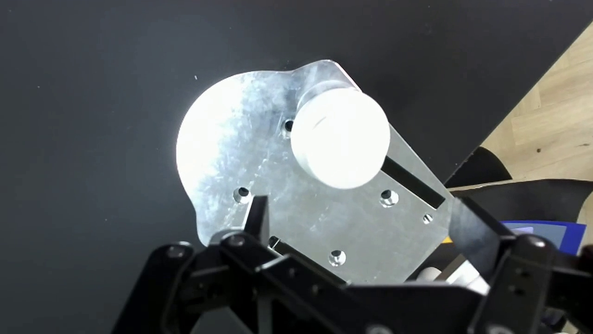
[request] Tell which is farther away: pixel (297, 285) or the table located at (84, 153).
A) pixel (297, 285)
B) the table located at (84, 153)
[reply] B
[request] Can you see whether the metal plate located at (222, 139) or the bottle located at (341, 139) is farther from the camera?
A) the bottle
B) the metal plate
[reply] B
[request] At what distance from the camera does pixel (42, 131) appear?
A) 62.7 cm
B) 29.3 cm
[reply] B
